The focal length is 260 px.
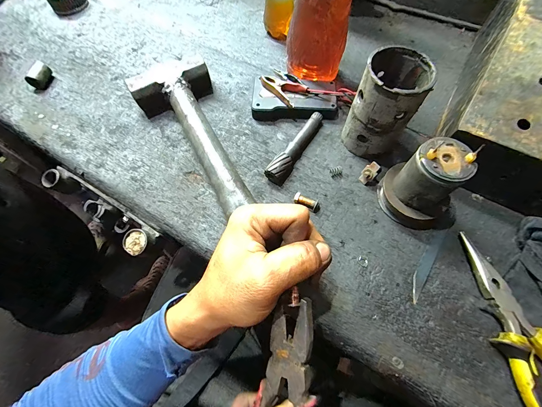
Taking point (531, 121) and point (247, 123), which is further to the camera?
point (247, 123)

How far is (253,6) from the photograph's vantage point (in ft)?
1.628

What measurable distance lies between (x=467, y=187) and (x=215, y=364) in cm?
45.2

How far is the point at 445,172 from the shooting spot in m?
0.230

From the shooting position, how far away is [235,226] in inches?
7.90

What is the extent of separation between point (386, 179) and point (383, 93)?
9.6 centimetres

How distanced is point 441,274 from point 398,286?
0.164 ft

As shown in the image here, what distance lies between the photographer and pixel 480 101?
0.875 feet

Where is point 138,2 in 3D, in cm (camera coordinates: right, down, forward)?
(-26.1, -39.7, 51.0)

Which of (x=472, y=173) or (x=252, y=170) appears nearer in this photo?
(x=472, y=173)

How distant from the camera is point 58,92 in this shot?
1.346ft

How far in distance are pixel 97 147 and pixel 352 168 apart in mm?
343

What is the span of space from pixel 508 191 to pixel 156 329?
15.31 inches

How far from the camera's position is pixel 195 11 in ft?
1.626

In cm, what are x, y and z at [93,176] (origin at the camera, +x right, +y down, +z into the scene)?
(-22.6, -3.5, 32.8)

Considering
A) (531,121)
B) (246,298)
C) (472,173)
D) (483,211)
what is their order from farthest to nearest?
1. (483,211)
2. (531,121)
3. (472,173)
4. (246,298)

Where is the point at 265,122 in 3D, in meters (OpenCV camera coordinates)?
(-0.008, -0.115, 0.366)

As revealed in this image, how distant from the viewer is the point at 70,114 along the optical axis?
388 millimetres

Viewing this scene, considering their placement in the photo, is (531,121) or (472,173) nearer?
(472,173)

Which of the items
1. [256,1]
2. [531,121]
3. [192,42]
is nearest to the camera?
[531,121]

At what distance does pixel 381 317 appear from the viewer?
0.254m

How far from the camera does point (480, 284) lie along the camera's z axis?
261mm

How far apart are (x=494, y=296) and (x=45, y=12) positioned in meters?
0.831
